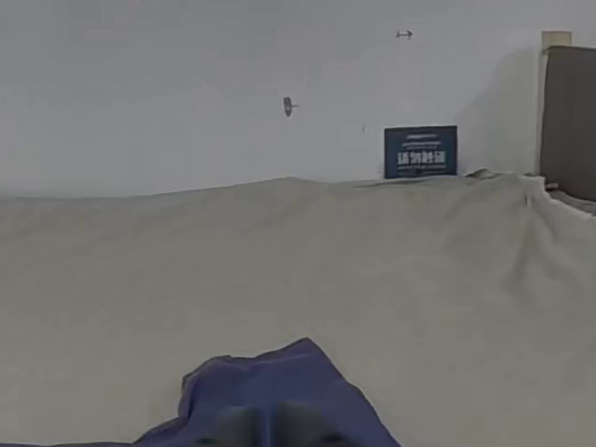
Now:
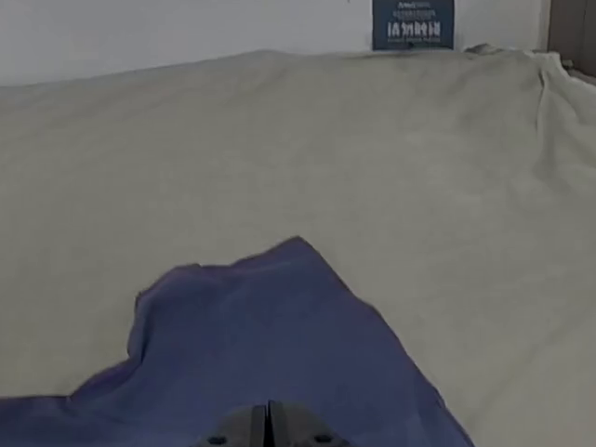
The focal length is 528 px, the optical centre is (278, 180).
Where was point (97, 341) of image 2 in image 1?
[152, 406]
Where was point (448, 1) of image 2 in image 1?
[452, 131]
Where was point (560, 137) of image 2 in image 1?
[532, 254]
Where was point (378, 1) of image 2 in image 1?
[390, 133]
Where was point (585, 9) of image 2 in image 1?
[567, 136]
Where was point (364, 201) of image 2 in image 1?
[361, 310]
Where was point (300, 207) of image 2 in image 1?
[311, 314]
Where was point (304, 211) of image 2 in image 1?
[313, 317]
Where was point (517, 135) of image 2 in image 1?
[495, 254]
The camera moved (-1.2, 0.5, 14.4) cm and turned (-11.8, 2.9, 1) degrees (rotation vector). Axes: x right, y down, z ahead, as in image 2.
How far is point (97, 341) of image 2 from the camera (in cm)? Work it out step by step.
Match in image 1: (152, 406)
Lens distortion: too large to triangulate
Estimated depth ≈ 36.0 cm
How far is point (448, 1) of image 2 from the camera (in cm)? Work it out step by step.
Match in image 1: (452, 131)
Lens distortion: too large to triangulate
Estimated depth ≈ 103.4 cm
